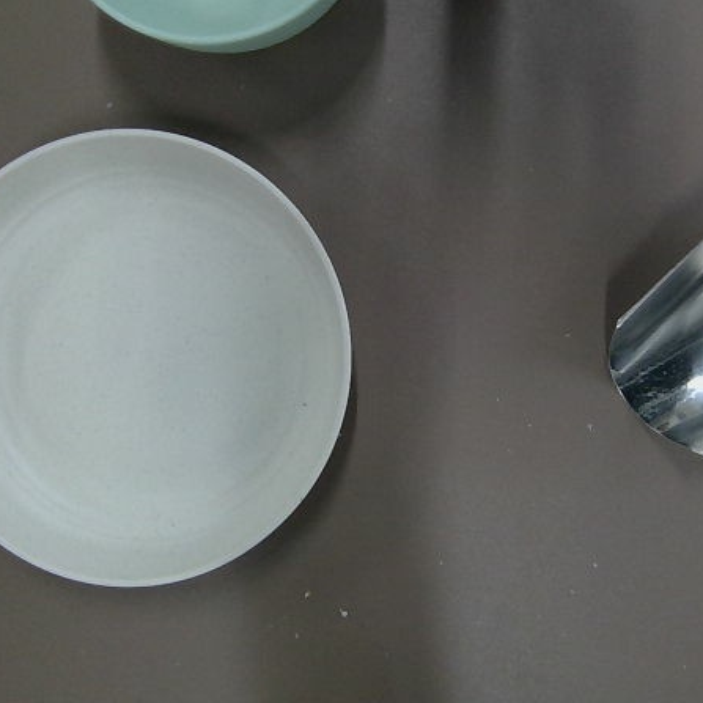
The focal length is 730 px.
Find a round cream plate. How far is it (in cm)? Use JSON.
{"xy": [142, 332], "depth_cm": 34.2}
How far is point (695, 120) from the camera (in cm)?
33.0
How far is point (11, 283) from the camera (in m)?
0.338
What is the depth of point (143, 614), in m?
0.345
